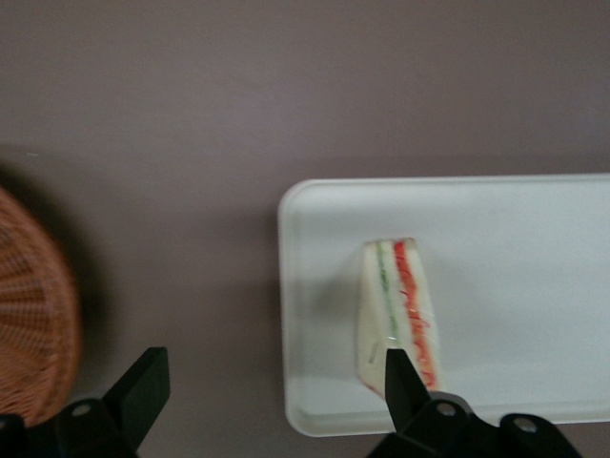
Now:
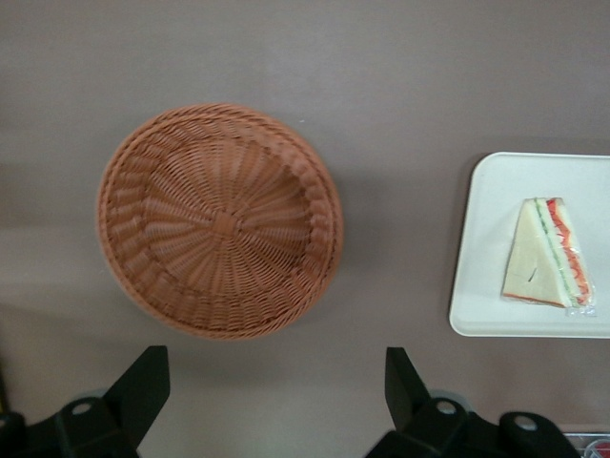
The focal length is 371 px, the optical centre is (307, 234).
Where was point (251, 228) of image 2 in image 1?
out of view
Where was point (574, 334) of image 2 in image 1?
hidden
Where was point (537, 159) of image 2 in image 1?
[371, 188]
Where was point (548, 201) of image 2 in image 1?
[396, 244]
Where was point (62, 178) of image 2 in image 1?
out of view
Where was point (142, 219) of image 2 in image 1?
out of view
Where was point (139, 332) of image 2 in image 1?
out of view
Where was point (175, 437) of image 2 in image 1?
out of view
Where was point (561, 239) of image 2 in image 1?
[406, 298]
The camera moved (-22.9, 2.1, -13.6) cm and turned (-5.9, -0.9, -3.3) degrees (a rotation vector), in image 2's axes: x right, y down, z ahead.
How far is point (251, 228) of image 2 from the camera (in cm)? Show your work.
In image 1: out of view, so can't triangulate
Depth by eye: about 48.3 cm
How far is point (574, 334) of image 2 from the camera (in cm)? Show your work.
In image 1: hidden, so can't triangulate
Depth by eye: about 55.0 cm
